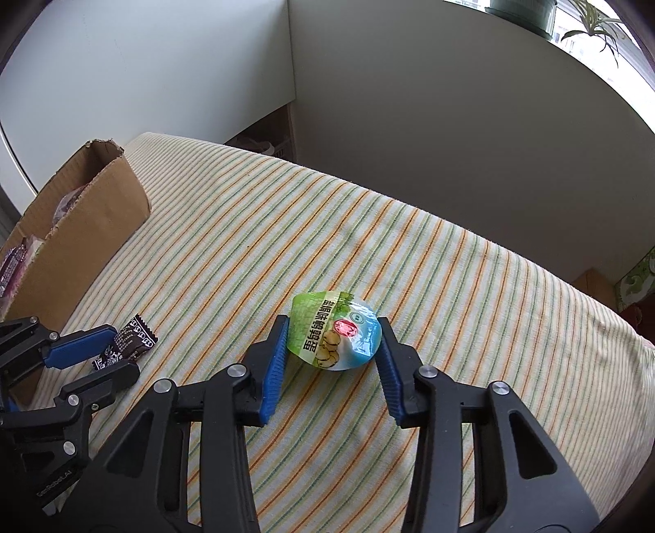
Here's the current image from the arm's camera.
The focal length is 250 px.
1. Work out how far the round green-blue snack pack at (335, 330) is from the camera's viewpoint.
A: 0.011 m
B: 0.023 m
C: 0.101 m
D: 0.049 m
C
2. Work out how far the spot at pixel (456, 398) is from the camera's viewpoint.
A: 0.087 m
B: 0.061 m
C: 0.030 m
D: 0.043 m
B
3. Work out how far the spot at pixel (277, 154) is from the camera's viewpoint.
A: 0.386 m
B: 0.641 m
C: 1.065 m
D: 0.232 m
B
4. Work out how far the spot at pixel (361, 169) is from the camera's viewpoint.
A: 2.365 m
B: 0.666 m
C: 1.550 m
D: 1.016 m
B
